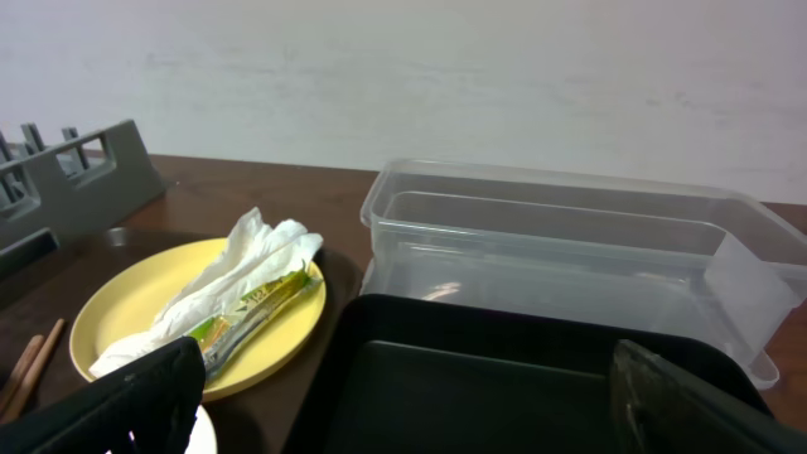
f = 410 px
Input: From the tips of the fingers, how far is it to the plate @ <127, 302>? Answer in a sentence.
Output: The straight-line distance between the gripper tips and the plate @ <127, 302> is 13.4 inches.
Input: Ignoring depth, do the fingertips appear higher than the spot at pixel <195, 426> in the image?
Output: Yes.
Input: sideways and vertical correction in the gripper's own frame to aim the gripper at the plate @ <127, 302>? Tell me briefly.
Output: It's 9.1 inches to the left and 5.1 inches down.
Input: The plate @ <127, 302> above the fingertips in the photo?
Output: Yes.
